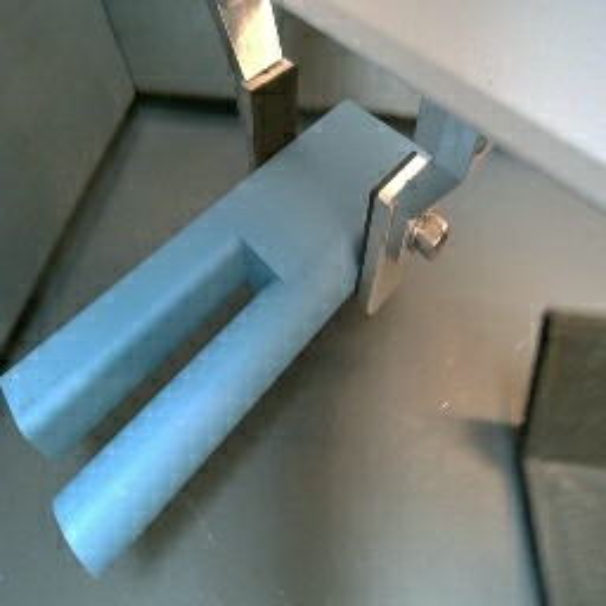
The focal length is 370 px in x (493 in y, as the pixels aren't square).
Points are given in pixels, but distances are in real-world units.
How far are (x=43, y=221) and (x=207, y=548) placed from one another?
0.14 metres

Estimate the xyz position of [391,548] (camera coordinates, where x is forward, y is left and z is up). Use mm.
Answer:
(124, -32, -61)

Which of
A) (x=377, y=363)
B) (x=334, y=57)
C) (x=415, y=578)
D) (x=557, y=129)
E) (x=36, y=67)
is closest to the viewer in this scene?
(x=557, y=129)

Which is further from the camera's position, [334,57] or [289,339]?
[334,57]

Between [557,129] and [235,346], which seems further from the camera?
[235,346]

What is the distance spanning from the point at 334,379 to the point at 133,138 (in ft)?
0.55

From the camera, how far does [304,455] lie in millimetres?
138

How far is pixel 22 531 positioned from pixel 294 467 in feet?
0.31

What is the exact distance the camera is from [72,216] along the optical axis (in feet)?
0.61

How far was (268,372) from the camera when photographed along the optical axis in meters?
0.12

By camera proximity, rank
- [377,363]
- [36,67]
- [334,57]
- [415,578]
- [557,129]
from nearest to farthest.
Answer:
[557,129]
[415,578]
[377,363]
[36,67]
[334,57]

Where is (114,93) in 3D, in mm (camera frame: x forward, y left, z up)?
(219, 108, 95)

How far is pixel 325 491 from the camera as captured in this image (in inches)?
5.22

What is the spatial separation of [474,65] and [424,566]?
0.374ft

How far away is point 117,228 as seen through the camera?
190 millimetres

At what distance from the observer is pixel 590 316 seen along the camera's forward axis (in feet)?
0.40

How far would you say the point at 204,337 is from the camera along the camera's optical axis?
0.16 meters

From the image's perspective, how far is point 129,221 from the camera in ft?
0.63

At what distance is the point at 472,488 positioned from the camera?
0.437ft

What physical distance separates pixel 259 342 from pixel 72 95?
0.531ft

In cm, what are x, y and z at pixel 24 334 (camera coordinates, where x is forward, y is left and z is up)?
(16.1, 11.9, -1.0)

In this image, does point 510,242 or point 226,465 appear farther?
point 510,242

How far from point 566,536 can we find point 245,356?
114mm
